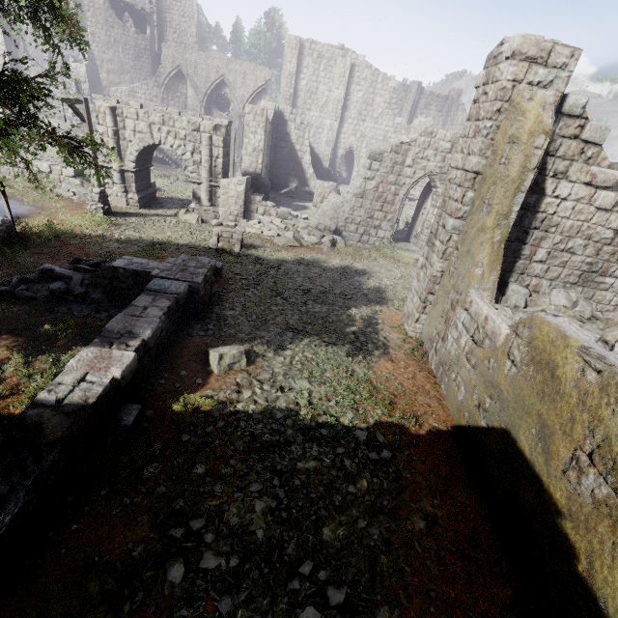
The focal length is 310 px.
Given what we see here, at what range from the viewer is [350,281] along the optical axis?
504 inches

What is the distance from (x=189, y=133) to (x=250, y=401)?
14780 millimetres

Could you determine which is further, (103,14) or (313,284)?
(103,14)

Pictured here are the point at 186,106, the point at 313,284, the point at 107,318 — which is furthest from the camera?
the point at 186,106

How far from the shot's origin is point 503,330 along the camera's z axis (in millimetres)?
5465

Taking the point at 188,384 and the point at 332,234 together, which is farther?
the point at 332,234

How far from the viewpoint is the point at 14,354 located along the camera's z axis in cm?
607

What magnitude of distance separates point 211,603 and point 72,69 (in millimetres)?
39465

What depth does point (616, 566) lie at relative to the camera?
313 centimetres

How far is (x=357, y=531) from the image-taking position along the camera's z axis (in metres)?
4.41

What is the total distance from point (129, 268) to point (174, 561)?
6.74 metres

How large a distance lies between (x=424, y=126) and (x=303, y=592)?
687 inches

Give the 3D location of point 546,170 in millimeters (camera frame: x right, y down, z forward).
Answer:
(5709, -3337, 7441)

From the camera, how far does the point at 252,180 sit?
20547 millimetres

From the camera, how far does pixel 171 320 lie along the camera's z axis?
23.8ft

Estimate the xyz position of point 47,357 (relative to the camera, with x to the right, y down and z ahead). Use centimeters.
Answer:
(-526, 98, 622)

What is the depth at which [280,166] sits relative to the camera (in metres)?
25.2

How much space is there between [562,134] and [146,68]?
1797 inches

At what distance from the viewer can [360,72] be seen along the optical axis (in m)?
29.9

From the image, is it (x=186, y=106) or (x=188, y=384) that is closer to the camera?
(x=188, y=384)

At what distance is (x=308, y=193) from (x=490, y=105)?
19.1 meters

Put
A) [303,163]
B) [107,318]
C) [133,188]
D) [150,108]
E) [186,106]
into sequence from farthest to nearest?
[186,106] → [303,163] → [133,188] → [150,108] → [107,318]

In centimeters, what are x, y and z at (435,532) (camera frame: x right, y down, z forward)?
(187, 330, 455)
